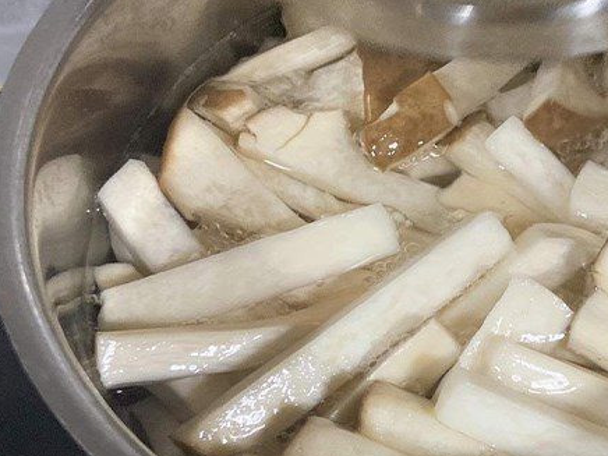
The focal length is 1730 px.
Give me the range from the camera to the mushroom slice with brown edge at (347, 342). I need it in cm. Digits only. 32.1
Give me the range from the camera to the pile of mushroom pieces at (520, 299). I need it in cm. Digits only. 32.7
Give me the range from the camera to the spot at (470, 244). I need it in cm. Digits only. 33.3
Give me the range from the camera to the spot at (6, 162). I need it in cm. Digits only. 30.3
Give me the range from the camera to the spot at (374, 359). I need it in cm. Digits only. 32.7
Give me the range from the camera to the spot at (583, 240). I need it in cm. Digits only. 34.3
